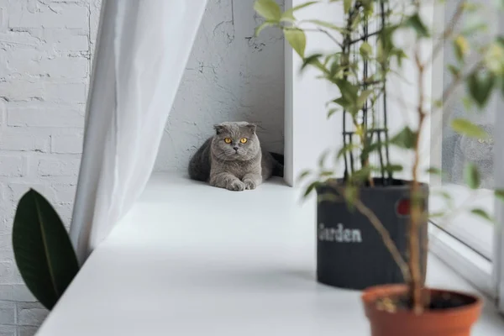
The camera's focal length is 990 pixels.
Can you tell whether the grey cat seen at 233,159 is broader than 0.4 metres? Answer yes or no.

no

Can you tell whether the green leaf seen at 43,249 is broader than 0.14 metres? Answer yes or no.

no

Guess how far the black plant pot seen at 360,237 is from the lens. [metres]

~1.352 metres

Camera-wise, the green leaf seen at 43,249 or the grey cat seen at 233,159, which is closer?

the green leaf

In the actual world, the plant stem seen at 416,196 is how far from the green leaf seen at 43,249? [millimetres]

~851 millimetres

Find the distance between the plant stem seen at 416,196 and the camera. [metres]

~1.002 metres

